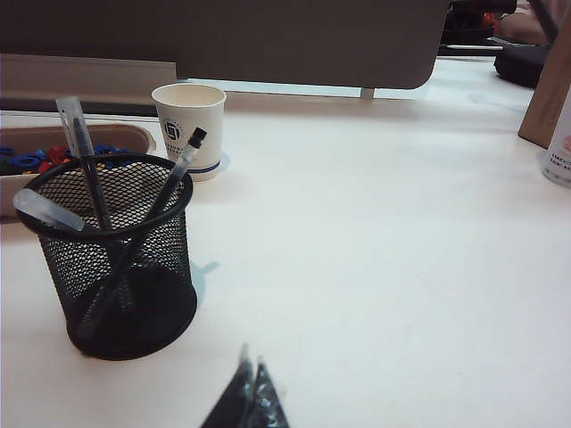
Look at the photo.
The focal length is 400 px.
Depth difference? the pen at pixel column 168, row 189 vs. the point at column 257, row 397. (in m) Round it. 0.16 m
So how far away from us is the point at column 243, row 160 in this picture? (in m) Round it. 0.48 m
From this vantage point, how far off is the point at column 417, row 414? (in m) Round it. 0.23 m
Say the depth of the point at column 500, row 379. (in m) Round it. 0.25 m
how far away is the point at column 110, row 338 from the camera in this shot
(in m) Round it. 0.24 m
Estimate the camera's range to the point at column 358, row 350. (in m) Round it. 0.26 m
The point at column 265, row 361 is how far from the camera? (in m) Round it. 0.25 m
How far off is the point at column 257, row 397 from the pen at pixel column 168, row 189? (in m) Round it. 0.18 m
